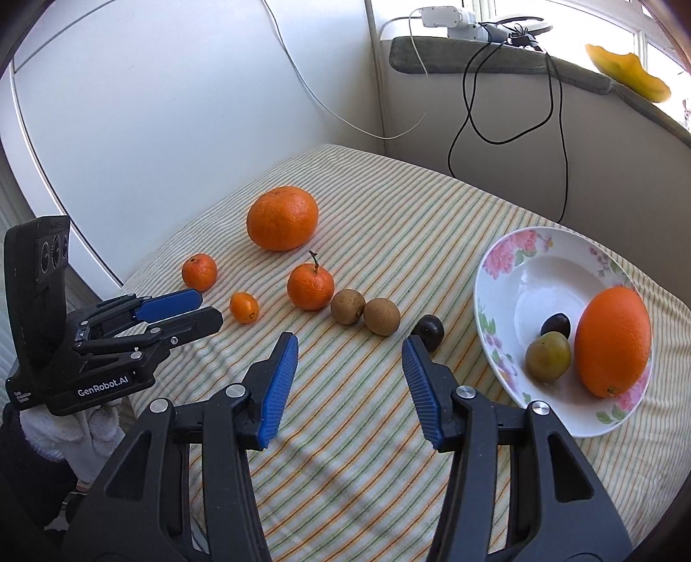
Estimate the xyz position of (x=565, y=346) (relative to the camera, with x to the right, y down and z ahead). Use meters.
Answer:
(0.133, 0.045, 0.117)

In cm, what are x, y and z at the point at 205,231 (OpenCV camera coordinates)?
(-19.1, -5.7, 32.0)

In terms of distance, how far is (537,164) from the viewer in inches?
13.63

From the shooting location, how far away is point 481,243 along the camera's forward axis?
0.756 feet

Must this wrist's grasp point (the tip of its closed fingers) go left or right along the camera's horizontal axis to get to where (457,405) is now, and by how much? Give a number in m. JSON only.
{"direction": "right", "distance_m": 0.034}

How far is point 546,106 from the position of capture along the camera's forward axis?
0.264 m

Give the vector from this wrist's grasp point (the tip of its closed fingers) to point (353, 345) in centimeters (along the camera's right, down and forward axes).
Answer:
(0.3, 1.4, 5.4)

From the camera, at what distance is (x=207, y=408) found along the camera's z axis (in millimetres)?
64

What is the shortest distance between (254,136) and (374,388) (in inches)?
15.32

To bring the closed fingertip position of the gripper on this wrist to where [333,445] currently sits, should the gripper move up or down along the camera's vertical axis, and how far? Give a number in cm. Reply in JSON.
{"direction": "down", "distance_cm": 6.8}

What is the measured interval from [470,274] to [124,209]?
423mm

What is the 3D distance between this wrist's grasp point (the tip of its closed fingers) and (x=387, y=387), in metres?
0.053

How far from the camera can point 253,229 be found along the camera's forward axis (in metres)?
0.242

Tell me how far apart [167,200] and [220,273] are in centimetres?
16.8

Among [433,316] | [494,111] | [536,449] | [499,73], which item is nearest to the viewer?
[536,449]

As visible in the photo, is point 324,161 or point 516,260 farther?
point 324,161

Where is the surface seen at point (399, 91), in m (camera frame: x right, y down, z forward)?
(0.108, -0.374, 0.446)

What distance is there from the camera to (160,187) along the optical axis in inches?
11.46

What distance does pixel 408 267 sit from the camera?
22.6 centimetres

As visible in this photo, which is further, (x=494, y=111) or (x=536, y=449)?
(x=494, y=111)

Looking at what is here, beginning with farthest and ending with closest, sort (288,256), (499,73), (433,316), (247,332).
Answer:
(499,73) > (288,256) > (247,332) > (433,316)

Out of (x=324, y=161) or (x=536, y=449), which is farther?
(x=324, y=161)

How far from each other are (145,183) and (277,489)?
37.6 cm

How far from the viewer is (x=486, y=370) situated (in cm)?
15.4

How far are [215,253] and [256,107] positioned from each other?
0.788 feet

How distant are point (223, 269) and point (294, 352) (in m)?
0.190

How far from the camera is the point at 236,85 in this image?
0.292m
